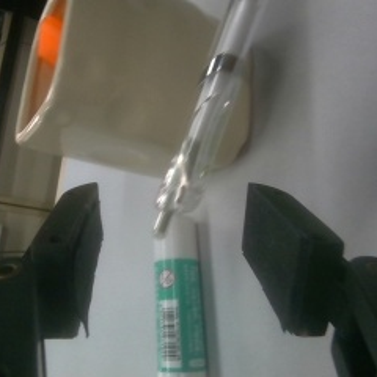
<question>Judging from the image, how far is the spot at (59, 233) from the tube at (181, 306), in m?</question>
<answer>Approx. 0.120 metres.</answer>
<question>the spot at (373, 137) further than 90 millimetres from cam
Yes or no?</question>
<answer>Yes.</answer>
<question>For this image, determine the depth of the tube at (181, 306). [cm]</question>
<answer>Approx. 18.0 centimetres.</answer>
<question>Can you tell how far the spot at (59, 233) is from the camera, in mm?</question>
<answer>Approx. 75 millimetres.</answer>
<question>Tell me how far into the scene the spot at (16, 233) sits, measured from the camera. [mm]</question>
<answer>Approx. 1369 millimetres.</answer>
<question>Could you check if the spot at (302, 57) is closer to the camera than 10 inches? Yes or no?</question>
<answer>Yes.</answer>
